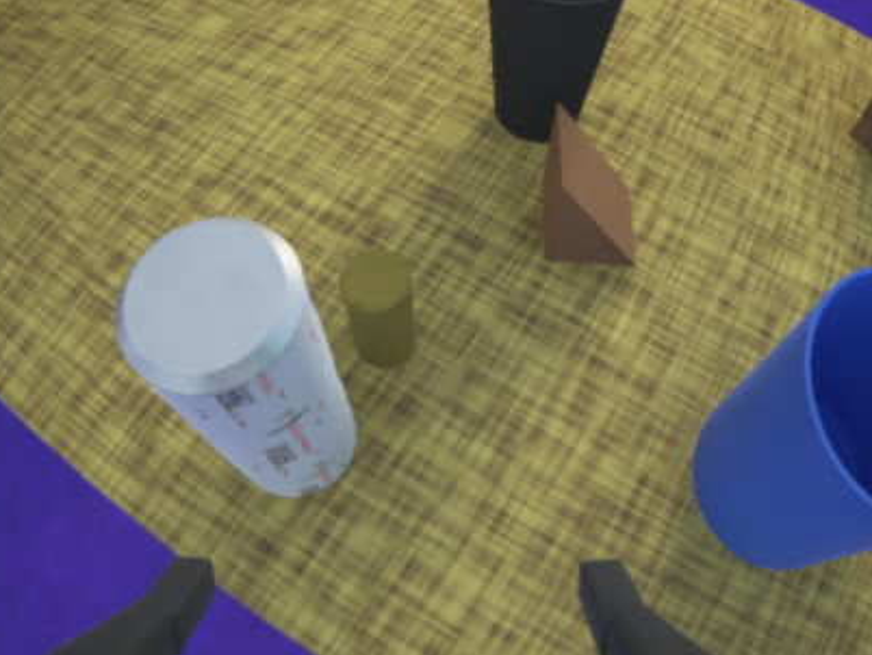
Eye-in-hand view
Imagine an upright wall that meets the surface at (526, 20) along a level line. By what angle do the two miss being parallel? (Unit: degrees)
6 degrees
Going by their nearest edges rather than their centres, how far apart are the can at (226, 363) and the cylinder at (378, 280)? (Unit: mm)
19 millimeters
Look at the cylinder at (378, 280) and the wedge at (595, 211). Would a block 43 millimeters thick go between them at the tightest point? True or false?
true
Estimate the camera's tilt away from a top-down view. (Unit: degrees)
25 degrees
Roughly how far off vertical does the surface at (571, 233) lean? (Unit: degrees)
0 degrees
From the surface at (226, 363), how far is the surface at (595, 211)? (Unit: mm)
192 millimeters
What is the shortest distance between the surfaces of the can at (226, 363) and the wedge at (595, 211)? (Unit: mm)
115 millimeters
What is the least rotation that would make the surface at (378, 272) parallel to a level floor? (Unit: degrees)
0 degrees
